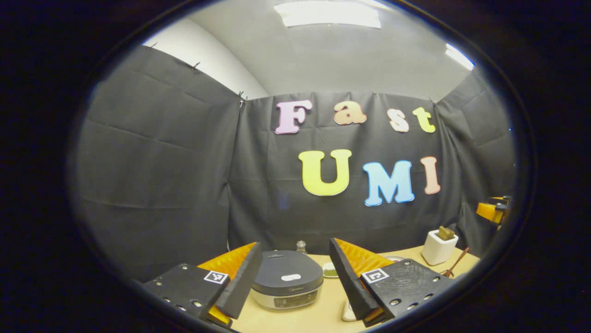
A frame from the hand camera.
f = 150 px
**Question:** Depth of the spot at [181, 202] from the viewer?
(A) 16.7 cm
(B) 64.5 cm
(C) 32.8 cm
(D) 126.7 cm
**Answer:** B

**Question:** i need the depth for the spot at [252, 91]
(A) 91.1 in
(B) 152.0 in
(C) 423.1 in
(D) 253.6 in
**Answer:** A

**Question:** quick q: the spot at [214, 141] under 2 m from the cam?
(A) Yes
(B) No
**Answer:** A

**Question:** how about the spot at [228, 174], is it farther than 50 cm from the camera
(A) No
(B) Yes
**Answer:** B

